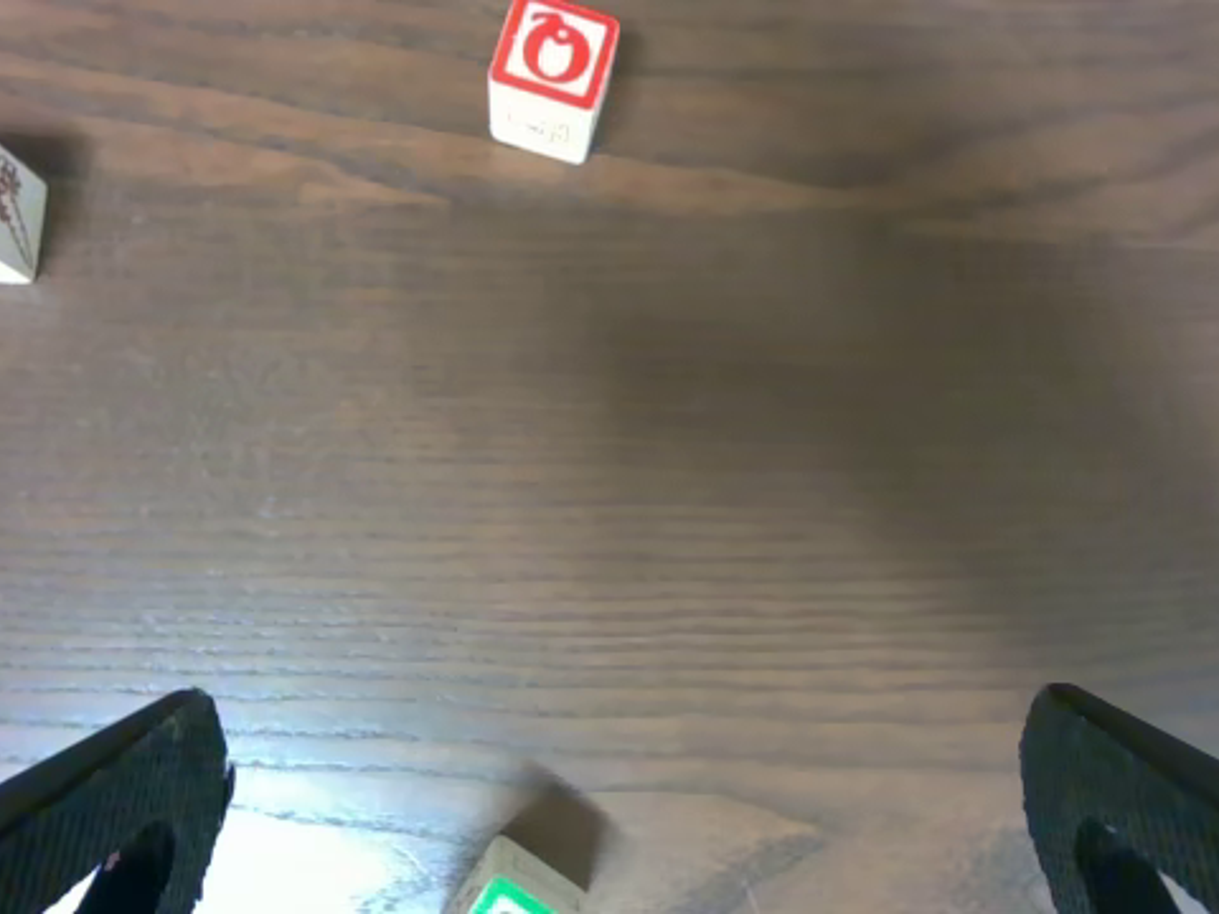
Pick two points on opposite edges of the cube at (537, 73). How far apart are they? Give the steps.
Physical size ≈ 3.1 cm
Edge pixels: (493, 60), (605, 93)
Size in the image = √((605 − 493)² + (93 − 60)²) = 117 px
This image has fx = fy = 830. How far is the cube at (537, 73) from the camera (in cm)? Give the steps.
Distance = focal length × physical size / size in the image = 830 × 3.1 / 117 = 22.0 cm
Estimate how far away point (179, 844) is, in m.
0.088
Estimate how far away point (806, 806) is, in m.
0.230
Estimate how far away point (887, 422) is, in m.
0.249
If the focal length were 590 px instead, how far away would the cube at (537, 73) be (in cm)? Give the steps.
Distance = focal length × physical size / size in the image = 590 × 3.1 / 117 = 15.6 cm
